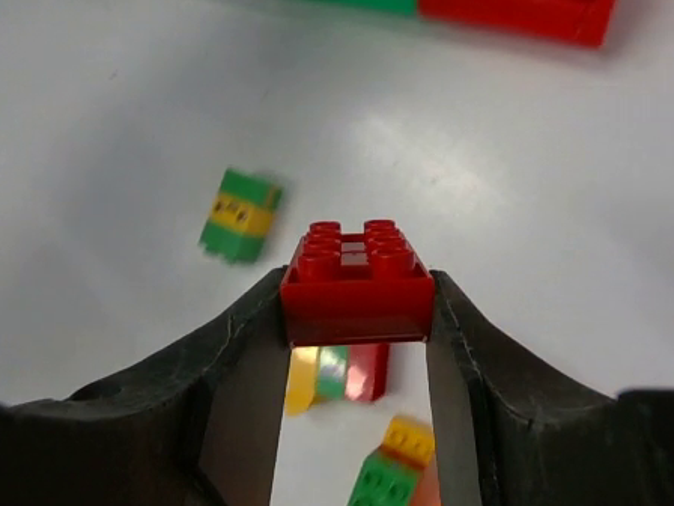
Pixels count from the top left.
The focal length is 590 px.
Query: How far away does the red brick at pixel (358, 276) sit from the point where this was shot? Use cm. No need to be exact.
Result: Close to 14 cm.
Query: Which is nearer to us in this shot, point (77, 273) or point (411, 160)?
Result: The nearer one is point (411, 160).
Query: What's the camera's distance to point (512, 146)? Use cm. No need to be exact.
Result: Looks like 38 cm.
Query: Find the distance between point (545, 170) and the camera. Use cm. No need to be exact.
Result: The camera is 37 cm from point (545, 170).
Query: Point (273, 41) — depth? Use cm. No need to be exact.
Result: About 45 cm.
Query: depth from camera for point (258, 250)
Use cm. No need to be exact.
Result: Approximately 44 cm.
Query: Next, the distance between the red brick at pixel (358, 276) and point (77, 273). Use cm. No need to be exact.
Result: Estimated: 41 cm.
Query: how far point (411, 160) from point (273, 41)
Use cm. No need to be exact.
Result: Just about 15 cm.
